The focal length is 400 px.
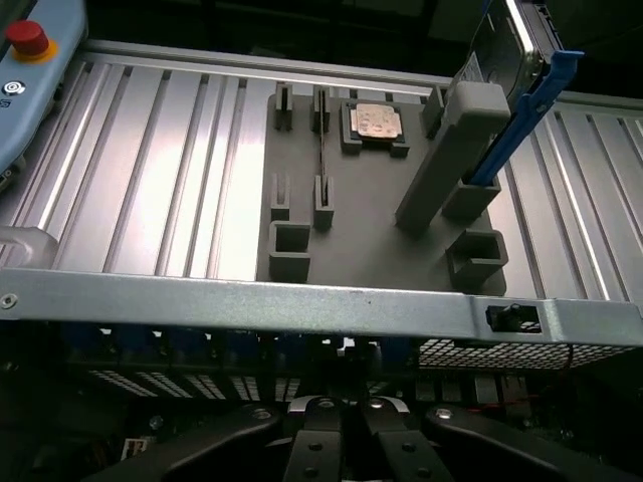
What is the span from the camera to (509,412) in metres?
0.248

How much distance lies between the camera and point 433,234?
361 mm

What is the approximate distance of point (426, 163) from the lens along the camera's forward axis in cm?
28.9

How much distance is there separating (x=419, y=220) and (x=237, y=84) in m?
0.257

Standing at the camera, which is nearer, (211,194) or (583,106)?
(211,194)

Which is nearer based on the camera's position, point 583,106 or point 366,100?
point 366,100

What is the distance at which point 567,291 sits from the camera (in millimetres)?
349

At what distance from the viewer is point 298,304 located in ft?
0.438

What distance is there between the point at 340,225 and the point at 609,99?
40.6cm

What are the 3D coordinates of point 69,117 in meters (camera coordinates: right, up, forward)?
(-0.250, 0.128, 0.390)

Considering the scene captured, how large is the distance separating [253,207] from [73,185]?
16.2 centimetres

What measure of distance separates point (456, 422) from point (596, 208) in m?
0.396

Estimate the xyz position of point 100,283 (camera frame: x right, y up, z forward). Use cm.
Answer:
(-7.3, -1.2, 13.0)

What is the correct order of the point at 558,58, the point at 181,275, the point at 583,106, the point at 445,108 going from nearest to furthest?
the point at 558,58 → the point at 181,275 → the point at 445,108 → the point at 583,106

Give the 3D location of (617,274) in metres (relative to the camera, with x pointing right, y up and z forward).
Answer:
(0.275, -0.026, 0.363)

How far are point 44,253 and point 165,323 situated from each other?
8.8cm

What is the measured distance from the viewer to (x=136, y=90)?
0.420m

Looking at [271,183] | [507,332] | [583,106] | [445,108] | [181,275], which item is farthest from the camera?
[583,106]

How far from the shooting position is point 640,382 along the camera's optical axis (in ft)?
0.722

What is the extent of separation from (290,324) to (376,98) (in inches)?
15.11

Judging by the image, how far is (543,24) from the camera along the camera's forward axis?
0.263 meters

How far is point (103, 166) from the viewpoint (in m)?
0.366
